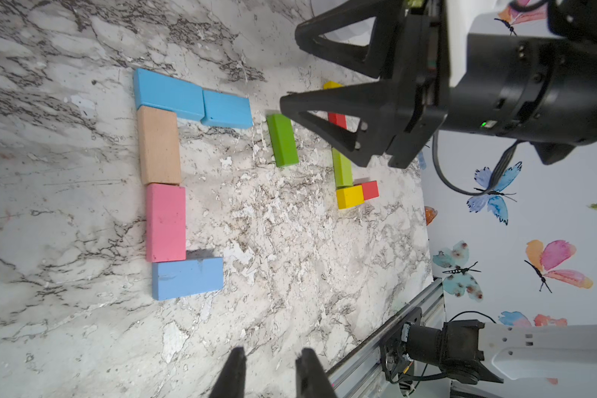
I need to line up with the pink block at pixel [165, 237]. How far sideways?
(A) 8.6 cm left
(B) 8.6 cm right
A
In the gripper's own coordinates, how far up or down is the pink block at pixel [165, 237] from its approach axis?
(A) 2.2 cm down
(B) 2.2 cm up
A
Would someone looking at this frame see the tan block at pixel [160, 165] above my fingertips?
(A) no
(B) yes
B
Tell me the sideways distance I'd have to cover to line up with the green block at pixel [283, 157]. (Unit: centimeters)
1.7 cm right
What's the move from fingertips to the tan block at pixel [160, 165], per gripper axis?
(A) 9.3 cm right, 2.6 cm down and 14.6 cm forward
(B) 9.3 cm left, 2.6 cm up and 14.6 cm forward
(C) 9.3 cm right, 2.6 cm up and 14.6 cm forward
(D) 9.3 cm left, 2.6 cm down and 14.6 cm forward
B
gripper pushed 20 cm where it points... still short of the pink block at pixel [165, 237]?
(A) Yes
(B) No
B
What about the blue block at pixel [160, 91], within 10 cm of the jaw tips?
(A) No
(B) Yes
A
